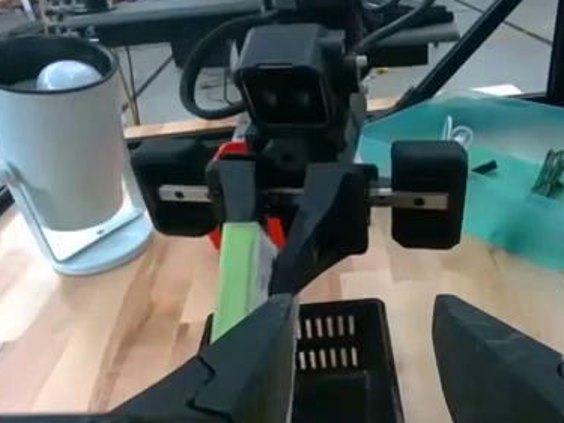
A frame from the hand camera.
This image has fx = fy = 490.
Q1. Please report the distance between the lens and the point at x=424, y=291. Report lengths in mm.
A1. Roughly 379 mm

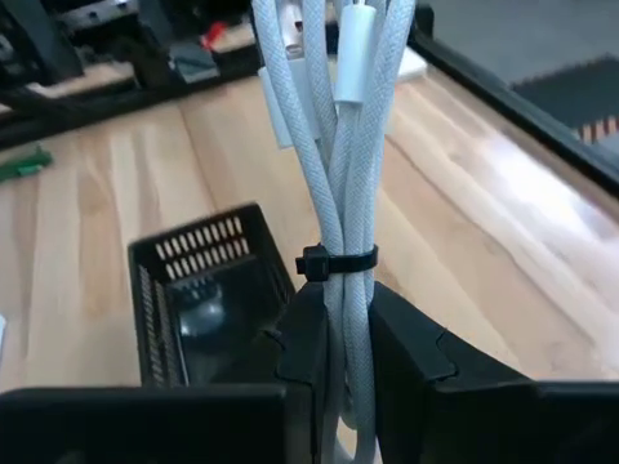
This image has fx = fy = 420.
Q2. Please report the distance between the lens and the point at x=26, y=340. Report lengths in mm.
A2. Roughly 353 mm

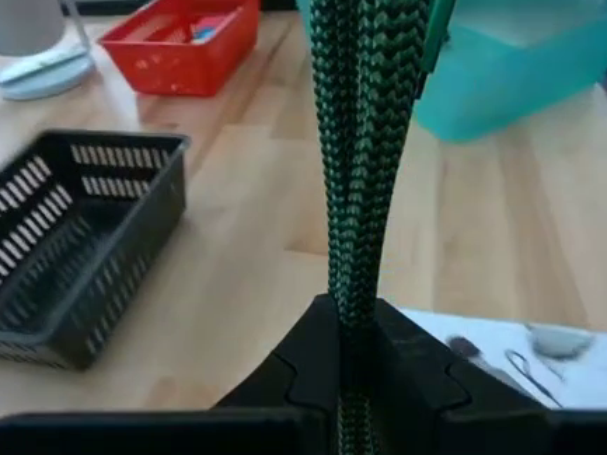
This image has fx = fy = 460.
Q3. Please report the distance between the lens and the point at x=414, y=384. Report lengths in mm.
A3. Roughly 64 mm

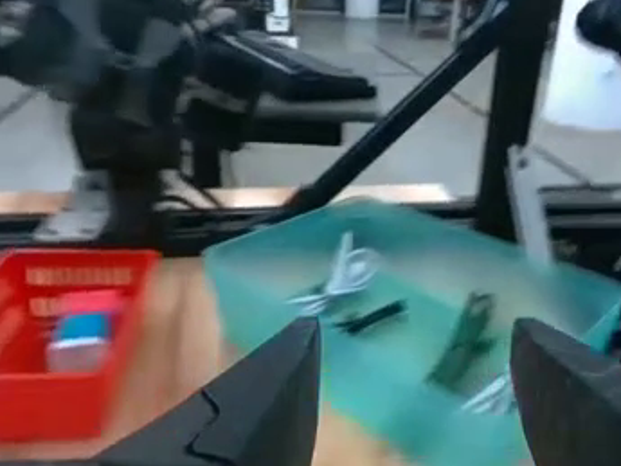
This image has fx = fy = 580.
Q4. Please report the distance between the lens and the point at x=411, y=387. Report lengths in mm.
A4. Roughly 318 mm

